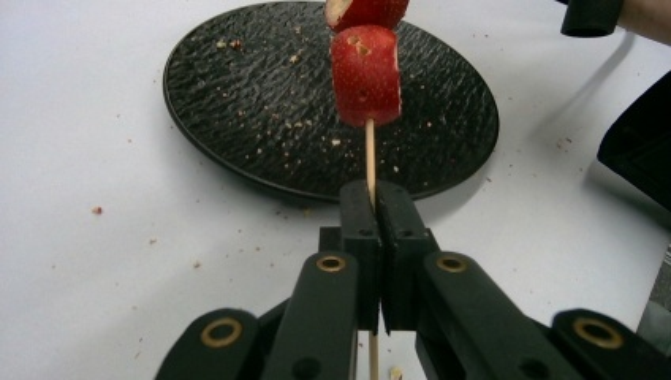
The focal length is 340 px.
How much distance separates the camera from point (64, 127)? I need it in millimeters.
190 mm

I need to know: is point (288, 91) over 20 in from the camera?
no

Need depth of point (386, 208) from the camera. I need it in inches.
3.6 in

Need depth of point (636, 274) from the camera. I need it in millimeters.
180 mm

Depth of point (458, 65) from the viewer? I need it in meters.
0.254 m

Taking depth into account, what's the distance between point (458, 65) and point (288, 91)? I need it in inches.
5.0 in

